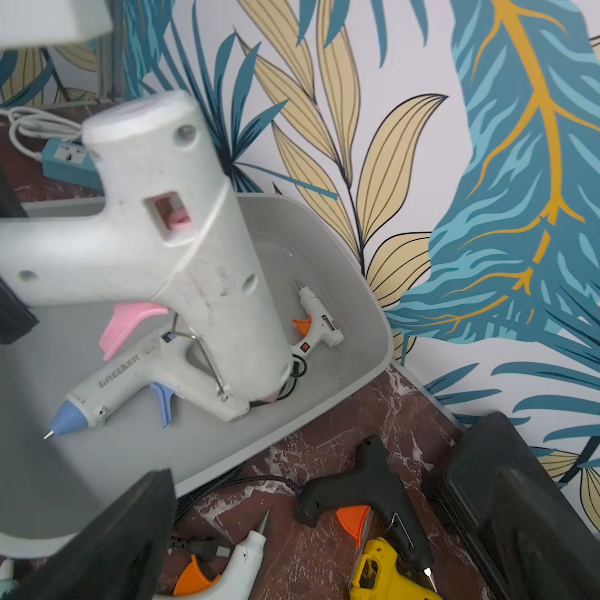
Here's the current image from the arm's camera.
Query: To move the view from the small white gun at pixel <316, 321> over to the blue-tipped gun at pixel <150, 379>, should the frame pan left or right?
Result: Left
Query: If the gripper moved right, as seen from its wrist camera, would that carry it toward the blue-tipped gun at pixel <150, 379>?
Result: No
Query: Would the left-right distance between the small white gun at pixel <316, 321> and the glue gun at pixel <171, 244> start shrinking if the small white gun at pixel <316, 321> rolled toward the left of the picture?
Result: Yes
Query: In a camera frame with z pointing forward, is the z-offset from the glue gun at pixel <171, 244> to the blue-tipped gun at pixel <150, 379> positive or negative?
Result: Positive
